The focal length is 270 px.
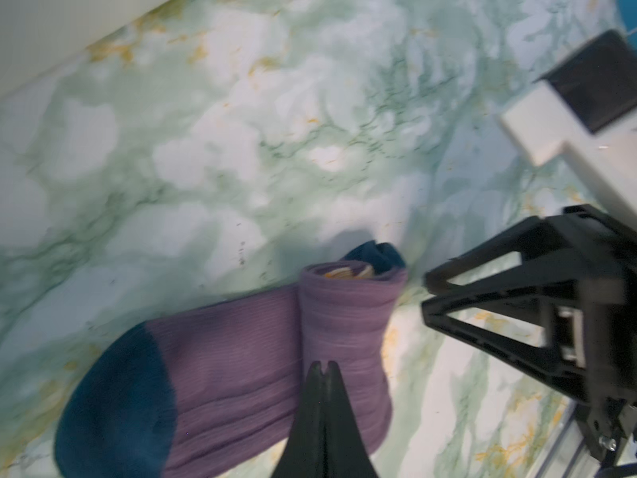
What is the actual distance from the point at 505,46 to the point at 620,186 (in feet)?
0.695

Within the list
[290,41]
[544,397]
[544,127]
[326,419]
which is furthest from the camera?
[544,397]

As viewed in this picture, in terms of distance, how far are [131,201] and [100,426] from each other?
94mm

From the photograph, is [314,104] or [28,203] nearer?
[28,203]

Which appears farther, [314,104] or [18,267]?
[314,104]

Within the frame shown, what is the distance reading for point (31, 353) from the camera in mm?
123

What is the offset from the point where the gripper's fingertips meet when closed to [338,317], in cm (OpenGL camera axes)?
(0.9, 1.0, -3.3)

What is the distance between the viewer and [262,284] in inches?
6.29

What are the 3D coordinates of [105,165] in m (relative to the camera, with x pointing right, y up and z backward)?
(-0.105, 0.034, -0.132)

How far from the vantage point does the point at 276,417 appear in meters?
0.155

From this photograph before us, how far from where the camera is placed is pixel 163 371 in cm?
13.1

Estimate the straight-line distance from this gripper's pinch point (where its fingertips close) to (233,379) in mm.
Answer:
70

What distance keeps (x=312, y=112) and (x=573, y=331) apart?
175mm

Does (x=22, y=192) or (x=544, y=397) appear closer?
(x=22, y=192)

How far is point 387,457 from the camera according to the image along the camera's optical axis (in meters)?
0.190

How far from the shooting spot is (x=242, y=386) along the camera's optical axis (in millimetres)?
148

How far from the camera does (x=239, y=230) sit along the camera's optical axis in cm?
15.5

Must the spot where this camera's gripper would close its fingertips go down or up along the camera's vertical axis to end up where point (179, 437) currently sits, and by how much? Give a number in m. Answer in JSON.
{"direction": "down", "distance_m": 0.045}

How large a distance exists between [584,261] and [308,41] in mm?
188

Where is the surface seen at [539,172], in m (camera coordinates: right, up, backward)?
(0.217, 0.061, -0.256)

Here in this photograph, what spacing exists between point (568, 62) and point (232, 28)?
0.171 m

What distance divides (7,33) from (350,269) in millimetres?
173

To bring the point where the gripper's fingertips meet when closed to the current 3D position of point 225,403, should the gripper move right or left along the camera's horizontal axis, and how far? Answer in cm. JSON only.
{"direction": "left", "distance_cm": 4.9}

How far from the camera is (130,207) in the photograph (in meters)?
0.136

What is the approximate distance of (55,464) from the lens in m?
0.121

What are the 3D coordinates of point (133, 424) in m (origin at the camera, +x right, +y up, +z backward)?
(-0.083, -0.077, -0.127)

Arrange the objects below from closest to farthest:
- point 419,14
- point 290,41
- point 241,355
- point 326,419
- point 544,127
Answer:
1. point 326,419
2. point 544,127
3. point 241,355
4. point 290,41
5. point 419,14
